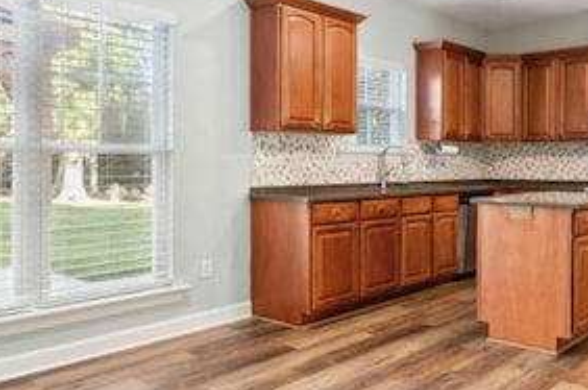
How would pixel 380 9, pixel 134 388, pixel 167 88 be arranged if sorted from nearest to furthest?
pixel 134 388 < pixel 167 88 < pixel 380 9

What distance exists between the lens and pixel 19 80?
11.9ft

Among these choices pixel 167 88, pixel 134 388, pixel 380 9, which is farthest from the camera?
pixel 380 9

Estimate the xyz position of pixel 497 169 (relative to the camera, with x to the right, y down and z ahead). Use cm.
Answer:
(261, -32, 722)

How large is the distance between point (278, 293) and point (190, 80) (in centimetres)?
165

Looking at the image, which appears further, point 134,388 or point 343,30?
point 343,30

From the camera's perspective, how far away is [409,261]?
5050mm

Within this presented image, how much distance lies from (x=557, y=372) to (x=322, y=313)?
174 cm

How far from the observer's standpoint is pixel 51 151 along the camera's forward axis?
373cm

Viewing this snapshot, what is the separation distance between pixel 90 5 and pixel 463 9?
409cm

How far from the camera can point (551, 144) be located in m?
6.62

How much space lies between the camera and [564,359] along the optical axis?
3.33 metres

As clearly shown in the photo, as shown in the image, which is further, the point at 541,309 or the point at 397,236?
the point at 397,236

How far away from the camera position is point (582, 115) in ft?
19.6

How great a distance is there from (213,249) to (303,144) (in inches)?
49.6

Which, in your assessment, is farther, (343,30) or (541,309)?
(343,30)

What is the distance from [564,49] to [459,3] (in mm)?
1310

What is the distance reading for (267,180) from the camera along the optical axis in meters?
4.86

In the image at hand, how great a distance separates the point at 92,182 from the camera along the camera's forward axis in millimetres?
3916

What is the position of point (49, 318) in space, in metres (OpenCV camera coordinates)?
(-1.36, 0.70, 3.69)

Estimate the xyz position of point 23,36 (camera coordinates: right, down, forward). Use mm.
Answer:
(-1489, -904, 3624)

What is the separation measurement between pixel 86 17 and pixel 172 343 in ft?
6.98

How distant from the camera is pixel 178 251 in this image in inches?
168
